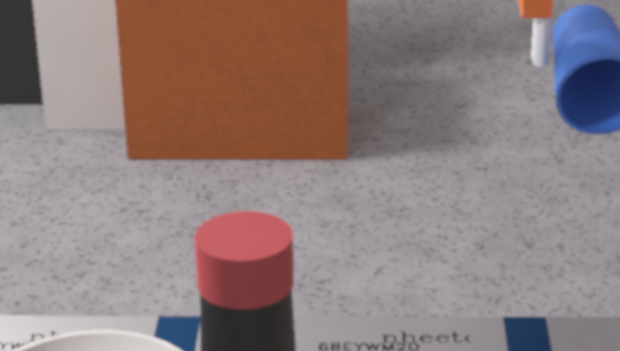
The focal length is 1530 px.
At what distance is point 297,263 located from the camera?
2.232 meters

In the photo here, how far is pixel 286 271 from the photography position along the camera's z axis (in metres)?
0.467

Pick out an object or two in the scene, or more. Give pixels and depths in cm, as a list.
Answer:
- cup (595, 83): 113.2 cm

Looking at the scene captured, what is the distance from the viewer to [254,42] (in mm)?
2420

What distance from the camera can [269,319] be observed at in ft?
1.540

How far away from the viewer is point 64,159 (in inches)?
99.83

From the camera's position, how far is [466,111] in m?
2.674

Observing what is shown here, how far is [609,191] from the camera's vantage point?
2407 mm

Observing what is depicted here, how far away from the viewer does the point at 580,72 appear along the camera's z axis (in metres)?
1.142
